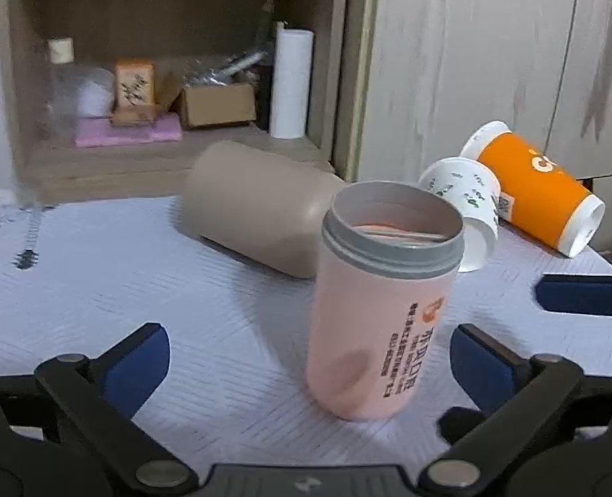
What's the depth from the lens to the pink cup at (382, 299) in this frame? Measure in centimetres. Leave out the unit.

19.6

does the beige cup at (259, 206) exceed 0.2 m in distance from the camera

yes

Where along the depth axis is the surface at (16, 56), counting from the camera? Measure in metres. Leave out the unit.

0.573

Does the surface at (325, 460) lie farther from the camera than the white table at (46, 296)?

no

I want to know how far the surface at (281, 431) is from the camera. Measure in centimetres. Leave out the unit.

24.3

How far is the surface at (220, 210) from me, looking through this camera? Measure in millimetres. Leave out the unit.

341

